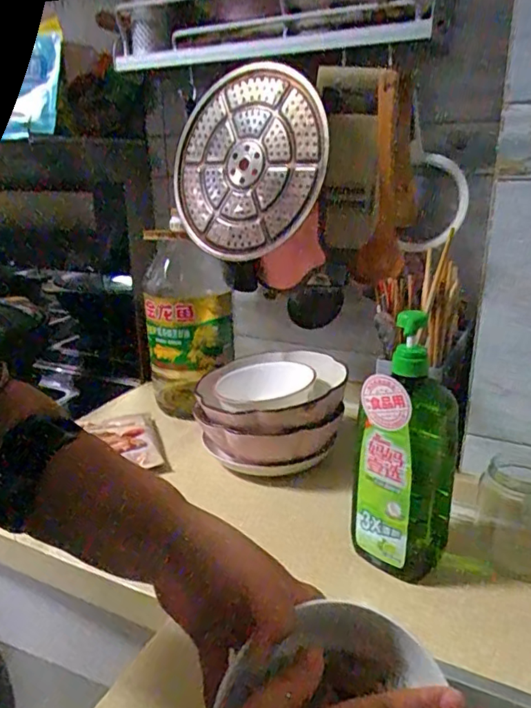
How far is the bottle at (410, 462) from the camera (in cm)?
56.3
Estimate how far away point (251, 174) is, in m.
0.754
